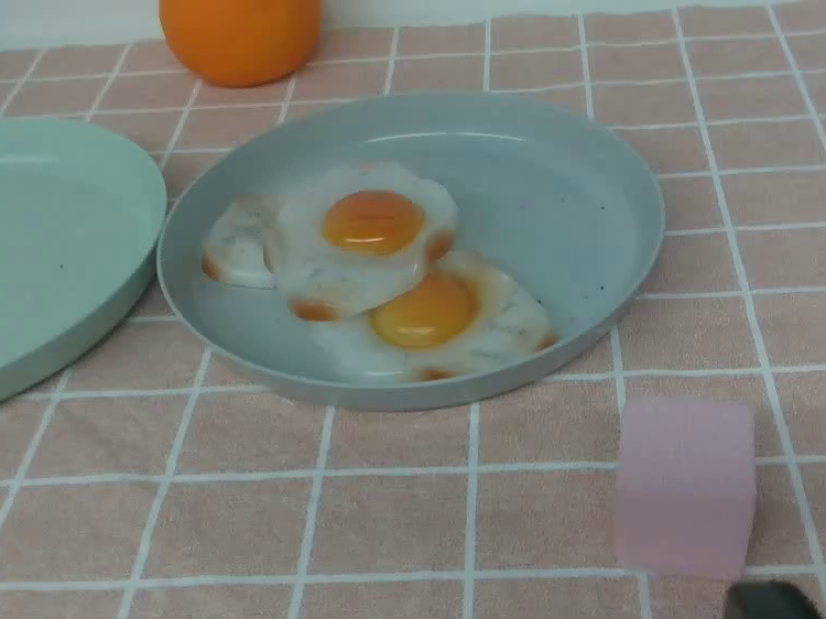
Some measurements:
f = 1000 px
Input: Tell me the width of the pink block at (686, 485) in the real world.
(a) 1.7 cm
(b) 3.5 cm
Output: (b) 3.5 cm
